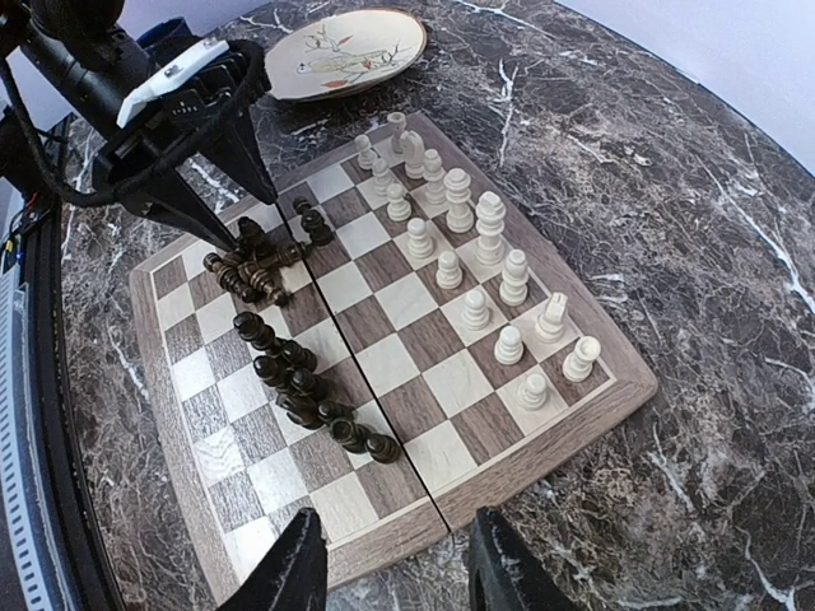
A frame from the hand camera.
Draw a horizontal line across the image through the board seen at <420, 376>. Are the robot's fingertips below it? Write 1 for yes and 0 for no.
1.
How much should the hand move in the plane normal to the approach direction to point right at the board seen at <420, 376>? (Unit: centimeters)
The sideways and vertical offset from the gripper's axis to the board seen at <420, 376> is 1.3 cm to the right and 5.3 cm down.
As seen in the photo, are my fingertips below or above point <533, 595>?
The fingertips appear above point <533, 595> in the photo.
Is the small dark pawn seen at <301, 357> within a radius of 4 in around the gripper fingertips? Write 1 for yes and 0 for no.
0
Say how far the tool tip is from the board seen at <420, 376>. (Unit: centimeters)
About 15.1 cm straight-line.
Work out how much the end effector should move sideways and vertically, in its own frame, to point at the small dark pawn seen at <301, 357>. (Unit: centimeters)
It's 5.4 cm to the left and 4.2 cm down.
